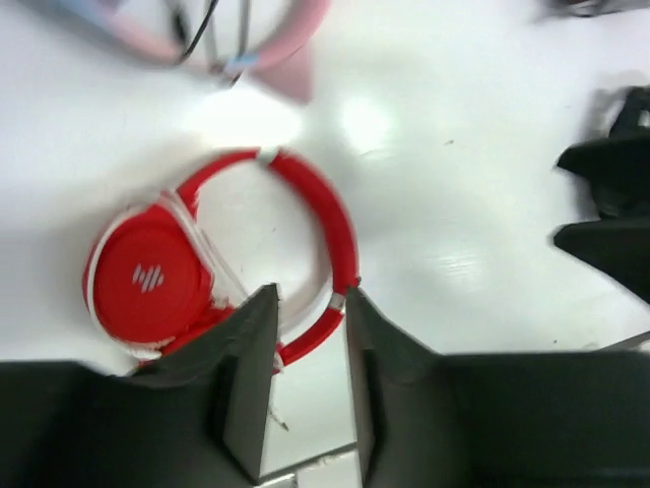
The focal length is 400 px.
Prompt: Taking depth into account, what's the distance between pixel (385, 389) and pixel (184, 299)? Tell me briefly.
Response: Looks like 20.6 centimeters.

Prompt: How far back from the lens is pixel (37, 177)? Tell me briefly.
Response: Somewhere near 24.6 centimeters.

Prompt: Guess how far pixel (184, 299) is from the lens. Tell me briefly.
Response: 25.0 centimeters, roughly.

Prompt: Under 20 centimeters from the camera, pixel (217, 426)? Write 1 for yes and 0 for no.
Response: 1

